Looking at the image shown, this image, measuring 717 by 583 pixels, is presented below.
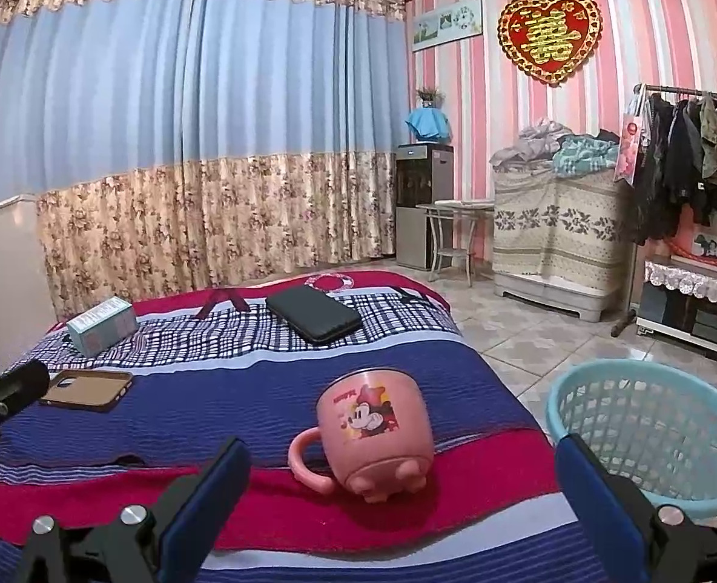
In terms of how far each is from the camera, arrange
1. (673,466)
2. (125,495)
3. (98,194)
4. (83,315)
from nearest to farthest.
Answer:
(125,495), (673,466), (83,315), (98,194)

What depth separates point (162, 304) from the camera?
61.2 cm

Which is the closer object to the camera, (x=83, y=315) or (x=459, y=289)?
(x=83, y=315)

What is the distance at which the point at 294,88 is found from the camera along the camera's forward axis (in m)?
2.54

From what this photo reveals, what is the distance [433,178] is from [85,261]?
102.06 inches

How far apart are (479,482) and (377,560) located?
0.09 m

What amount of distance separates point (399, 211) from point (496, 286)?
1.16 metres

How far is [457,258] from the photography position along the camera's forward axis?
2861mm

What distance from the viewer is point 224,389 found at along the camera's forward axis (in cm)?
37.4

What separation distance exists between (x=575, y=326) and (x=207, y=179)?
2.47 meters

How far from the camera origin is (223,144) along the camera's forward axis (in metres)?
2.36

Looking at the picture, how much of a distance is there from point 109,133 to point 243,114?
0.97 metres

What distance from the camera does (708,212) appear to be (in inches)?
49.92

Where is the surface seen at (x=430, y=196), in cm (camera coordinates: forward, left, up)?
(284.3, -55.5, 75.9)

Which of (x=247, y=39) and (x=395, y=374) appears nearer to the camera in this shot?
(x=395, y=374)

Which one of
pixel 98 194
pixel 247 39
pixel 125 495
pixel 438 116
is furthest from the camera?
pixel 438 116

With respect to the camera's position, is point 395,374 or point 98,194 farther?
point 98,194

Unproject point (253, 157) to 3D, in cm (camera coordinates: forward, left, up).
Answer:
(252.0, 77.4, 97.7)

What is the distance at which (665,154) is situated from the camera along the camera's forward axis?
1204 millimetres

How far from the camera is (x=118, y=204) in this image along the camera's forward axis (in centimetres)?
203.5

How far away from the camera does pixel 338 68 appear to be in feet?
8.77

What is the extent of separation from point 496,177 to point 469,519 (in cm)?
221.4

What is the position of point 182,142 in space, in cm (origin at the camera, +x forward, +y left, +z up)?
(218.6, 120.3, 101.7)
